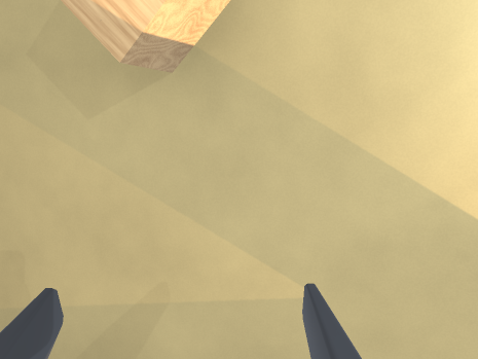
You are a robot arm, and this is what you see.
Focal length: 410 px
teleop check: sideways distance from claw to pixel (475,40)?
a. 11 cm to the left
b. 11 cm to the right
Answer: b. 11 cm to the right
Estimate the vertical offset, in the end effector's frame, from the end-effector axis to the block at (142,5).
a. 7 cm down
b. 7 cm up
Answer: b. 7 cm up
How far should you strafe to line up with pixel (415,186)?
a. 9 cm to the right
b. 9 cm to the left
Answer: a. 9 cm to the right
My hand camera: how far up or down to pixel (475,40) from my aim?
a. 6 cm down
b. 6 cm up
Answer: b. 6 cm up
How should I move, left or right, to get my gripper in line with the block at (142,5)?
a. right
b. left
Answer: b. left
